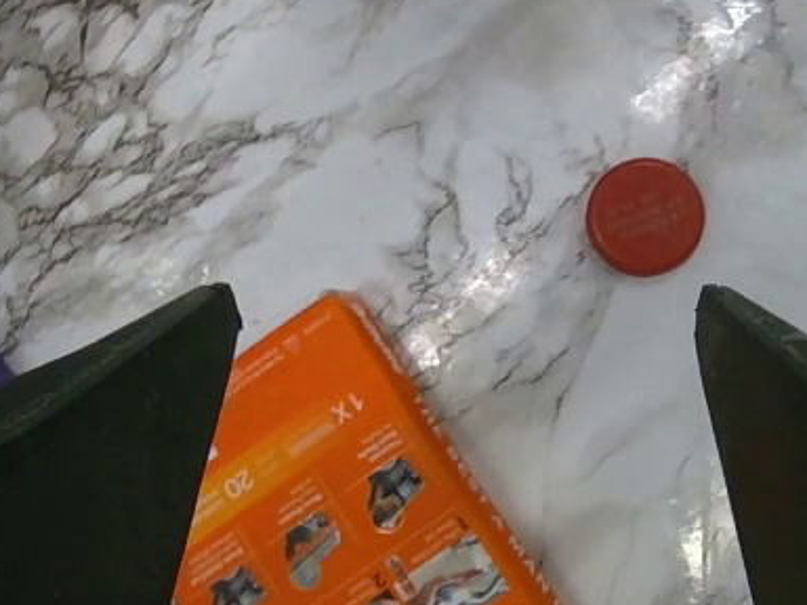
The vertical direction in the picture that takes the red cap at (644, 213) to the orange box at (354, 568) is down.
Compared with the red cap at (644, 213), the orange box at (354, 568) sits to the left in the photo.
